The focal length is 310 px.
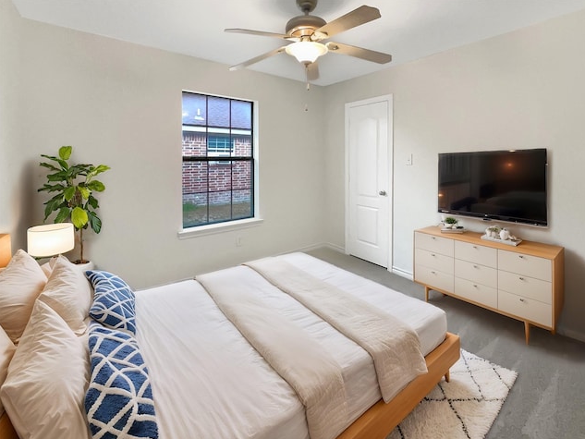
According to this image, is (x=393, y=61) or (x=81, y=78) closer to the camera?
(x=81, y=78)

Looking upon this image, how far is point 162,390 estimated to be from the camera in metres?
1.28

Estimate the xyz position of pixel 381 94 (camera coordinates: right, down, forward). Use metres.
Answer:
(1.14, -1.60, 3.96)

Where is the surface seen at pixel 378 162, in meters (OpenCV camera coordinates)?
(1.15, -0.77, 4.13)

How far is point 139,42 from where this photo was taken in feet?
10.1

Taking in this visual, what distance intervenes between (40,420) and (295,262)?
6.43ft

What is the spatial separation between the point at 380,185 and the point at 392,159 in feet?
1.26

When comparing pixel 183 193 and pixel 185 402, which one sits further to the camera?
pixel 183 193

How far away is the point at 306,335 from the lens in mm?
1590

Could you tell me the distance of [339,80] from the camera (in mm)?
4417

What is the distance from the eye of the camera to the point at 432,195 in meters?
3.53

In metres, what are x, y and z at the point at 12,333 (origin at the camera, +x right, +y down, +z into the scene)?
(-1.21, 0.49, 1.34)

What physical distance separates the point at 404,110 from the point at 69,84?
138 inches

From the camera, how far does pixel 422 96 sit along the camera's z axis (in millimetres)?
3522

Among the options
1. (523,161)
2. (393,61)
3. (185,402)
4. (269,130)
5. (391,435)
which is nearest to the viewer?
(185,402)

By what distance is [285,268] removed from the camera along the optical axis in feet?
8.20

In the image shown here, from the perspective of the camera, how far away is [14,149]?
93.5 inches

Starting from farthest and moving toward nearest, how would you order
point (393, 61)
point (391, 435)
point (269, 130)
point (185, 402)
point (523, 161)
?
point (269, 130) > point (393, 61) > point (523, 161) > point (391, 435) > point (185, 402)

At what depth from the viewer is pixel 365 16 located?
1.68 m

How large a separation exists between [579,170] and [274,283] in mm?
2577

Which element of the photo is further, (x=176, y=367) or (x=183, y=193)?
(x=183, y=193)

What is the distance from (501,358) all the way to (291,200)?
10.1 ft

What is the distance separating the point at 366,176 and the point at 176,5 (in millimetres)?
2942
